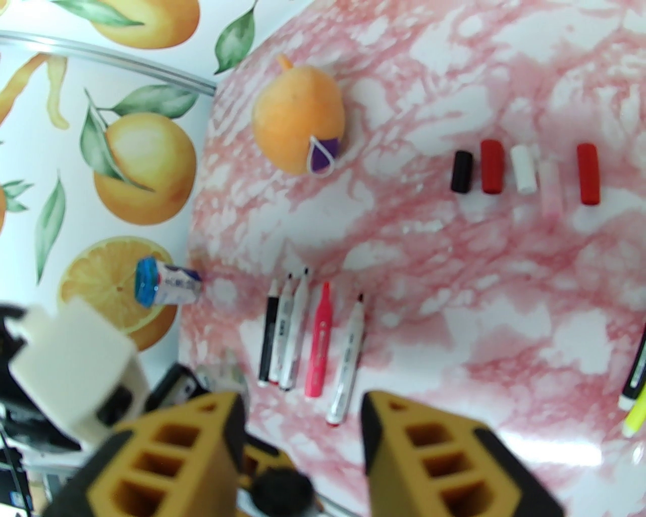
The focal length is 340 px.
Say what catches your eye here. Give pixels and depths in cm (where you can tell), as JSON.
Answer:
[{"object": "yellow pen", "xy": [634, 422]}, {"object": "bench", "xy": [505, 302], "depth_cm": 19.4}, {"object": "orange toy", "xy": [298, 116], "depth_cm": 28.7}, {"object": "dark pen", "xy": [635, 373]}]

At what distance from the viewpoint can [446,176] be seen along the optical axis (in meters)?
0.247

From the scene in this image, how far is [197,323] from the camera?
588 mm

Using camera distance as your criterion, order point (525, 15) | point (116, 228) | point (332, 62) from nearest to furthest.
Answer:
point (525, 15)
point (332, 62)
point (116, 228)

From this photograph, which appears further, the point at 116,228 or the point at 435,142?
the point at 116,228

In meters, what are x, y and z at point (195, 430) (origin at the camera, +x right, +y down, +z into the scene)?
(-0.026, 0.045, 0.068)

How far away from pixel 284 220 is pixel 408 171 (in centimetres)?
17.9

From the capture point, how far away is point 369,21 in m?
0.342

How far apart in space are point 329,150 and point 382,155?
0.051 m

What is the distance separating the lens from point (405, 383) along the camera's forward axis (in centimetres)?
24.5

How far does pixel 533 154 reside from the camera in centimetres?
18.7

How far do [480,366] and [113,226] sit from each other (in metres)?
0.734

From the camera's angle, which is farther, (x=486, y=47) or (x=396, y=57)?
(x=396, y=57)

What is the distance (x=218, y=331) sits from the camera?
514 millimetres

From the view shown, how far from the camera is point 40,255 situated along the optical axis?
55.5 centimetres

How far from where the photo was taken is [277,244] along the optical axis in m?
0.418

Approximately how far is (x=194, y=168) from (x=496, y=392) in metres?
0.785

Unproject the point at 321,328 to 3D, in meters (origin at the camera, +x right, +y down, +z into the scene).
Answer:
(0.017, 0.082, 0.318)
